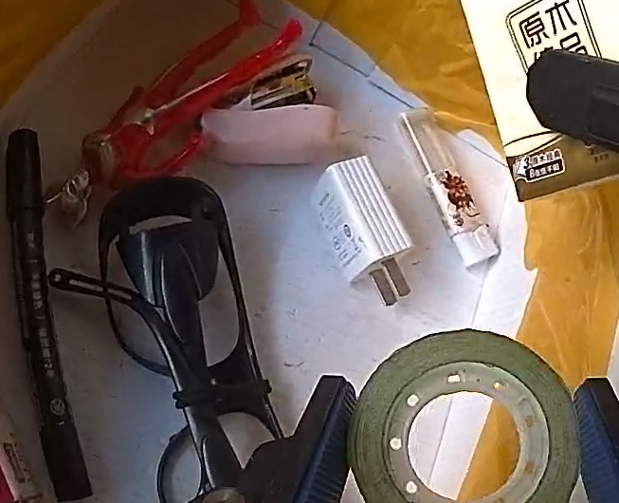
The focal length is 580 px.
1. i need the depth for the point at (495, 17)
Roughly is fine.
about 135 mm
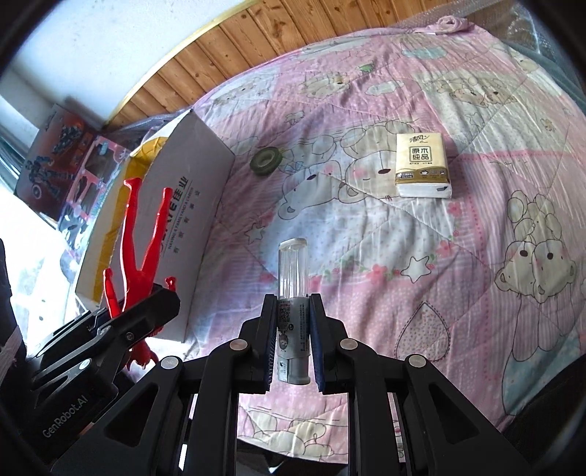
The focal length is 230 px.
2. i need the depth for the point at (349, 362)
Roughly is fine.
about 72 mm
